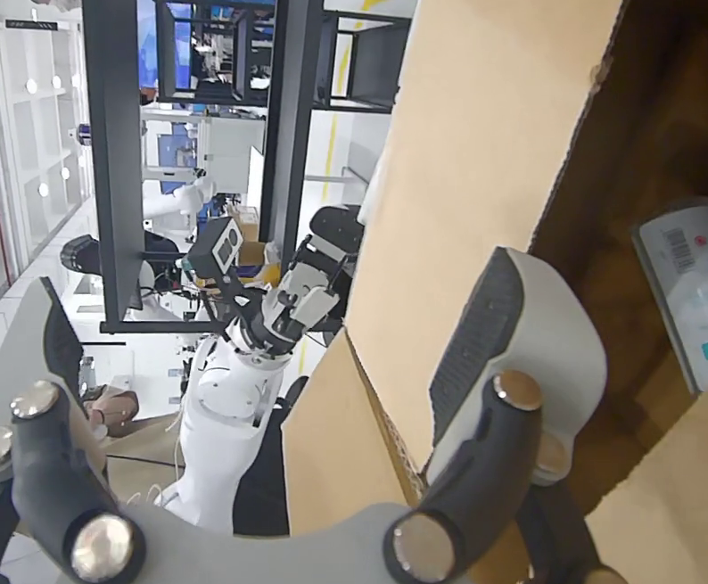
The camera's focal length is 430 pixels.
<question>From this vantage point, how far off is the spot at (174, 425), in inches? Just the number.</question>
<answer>37.0</answer>
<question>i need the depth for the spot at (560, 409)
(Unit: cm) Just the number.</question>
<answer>8.5</answer>
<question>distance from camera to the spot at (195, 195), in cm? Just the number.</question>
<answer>148.5</answer>
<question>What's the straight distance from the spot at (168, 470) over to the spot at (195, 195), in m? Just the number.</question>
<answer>0.944</answer>
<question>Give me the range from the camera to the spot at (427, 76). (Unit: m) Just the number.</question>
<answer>0.207</answer>
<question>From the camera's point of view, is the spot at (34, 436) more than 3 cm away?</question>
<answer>yep</answer>
